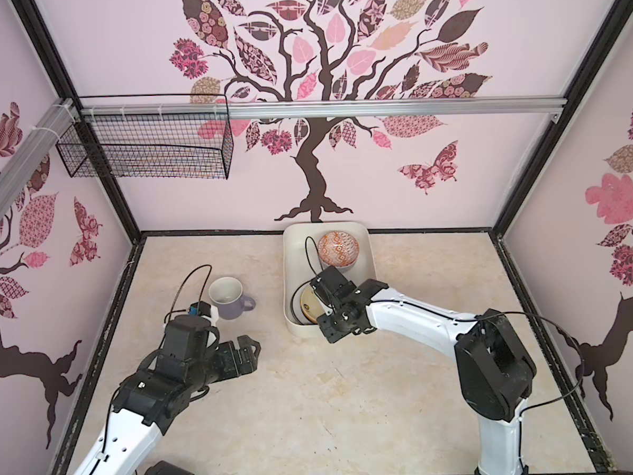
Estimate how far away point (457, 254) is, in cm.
118.4
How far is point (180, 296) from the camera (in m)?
0.575
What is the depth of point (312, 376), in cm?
92.9
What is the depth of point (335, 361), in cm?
96.0
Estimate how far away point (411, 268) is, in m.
1.144
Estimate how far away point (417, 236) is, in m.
1.224
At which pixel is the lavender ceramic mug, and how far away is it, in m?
(227, 295), 1.051 m
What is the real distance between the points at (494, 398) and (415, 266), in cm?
68.5
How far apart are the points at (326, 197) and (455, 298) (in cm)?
48.1
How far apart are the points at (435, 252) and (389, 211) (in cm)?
19.6
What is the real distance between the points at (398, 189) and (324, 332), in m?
0.567
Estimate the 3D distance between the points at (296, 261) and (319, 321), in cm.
35.2
